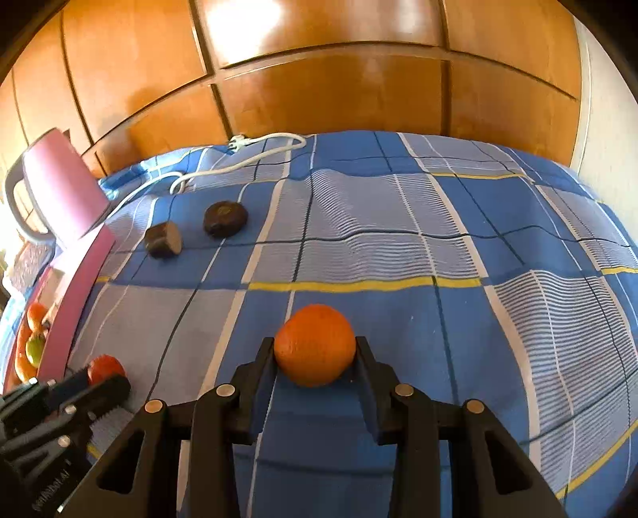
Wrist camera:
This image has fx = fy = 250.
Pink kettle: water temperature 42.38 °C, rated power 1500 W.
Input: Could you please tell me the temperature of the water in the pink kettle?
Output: The water in the pink kettle is at 42.38 °C.
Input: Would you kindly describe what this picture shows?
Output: A robot gripper reaches toward a piece of orange citrus fruit on a blue and grey checked cloth, with a pink kettle, a pink tray holding colourful fruit-like items, a white cord and two dark brown objects nearby.
Input: I need to know: is the surface at 305,101 nearer the camera than the surface at 308,294 is? Return a boolean.
Output: false
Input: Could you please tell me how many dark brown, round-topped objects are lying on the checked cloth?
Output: Two
